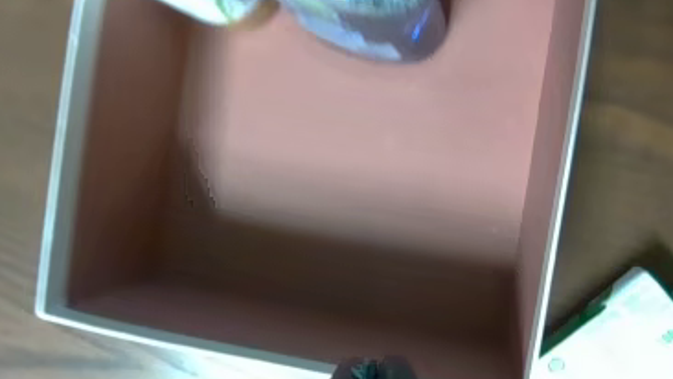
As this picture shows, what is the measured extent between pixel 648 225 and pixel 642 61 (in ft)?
0.26

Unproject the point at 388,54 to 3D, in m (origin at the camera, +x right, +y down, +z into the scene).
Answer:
(0.024, -0.061, 0.266)

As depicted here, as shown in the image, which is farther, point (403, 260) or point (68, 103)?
point (403, 260)

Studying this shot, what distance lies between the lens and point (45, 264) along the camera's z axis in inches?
9.59

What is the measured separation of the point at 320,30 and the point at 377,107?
0.238 feet

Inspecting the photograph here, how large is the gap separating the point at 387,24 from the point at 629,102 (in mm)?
141

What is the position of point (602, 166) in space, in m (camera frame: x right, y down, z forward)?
(0.129, -0.011, 0.283)

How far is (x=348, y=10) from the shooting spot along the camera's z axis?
0.643 feet

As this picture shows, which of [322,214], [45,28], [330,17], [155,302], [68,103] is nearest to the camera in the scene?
[330,17]

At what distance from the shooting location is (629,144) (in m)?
0.28

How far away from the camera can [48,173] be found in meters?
0.34

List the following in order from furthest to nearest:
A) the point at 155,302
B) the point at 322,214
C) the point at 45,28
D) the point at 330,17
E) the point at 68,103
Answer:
the point at 45,28 > the point at 322,214 > the point at 155,302 > the point at 68,103 > the point at 330,17

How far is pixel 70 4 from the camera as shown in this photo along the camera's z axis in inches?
13.18

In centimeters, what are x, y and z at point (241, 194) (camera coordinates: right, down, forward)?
(-4.9, 0.2, 31.7)

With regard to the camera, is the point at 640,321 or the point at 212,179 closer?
the point at 640,321

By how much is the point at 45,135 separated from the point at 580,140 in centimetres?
28.6

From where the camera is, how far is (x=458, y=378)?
239 mm

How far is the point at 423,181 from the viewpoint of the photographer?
297mm

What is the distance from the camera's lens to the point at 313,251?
0.31 meters

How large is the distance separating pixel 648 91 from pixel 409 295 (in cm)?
15.3

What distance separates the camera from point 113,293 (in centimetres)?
28.8

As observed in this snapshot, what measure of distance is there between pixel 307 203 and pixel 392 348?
0.282 ft

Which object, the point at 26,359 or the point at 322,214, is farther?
the point at 26,359
